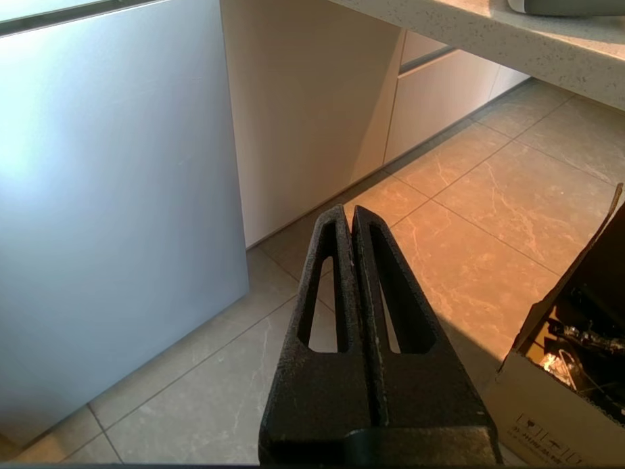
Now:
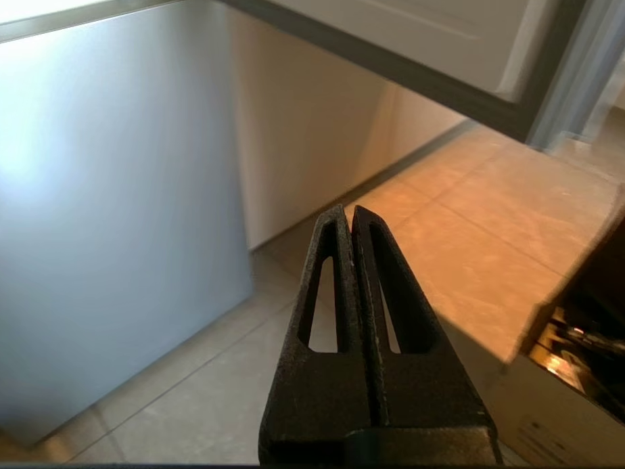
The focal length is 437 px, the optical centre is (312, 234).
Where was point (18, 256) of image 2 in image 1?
[13, 254]
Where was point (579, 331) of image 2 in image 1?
[574, 330]
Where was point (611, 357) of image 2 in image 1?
[605, 355]
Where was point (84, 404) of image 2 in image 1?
[80, 403]
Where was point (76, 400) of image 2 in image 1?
[72, 399]
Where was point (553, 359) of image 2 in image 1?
[549, 357]
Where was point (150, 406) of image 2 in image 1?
[146, 404]
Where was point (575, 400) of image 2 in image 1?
[570, 398]
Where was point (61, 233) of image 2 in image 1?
[56, 231]
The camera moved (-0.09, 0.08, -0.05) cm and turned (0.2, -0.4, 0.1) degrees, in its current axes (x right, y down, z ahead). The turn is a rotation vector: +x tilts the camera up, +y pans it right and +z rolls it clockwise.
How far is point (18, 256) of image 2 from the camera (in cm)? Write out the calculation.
Match in image 1: (13, 254)
Lens distortion: small
With the camera's turn undone = (13, 254) rotated by (-0.2, 0.4, -0.1) degrees = (17, 256)
Shift in x = 17 - 18 = -1 px, too small to triangulate
Depth by eye: about 66.8 cm
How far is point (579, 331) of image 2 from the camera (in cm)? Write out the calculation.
Match in image 1: (574, 330)
Lens distortion: small
With the camera's turn undone = (574, 330) rotated by (-0.2, 0.4, -0.1) degrees = (579, 332)
Shift in y = 332 - 331 = 1 px, too small to triangulate
Depth by eye: about 102.7 cm
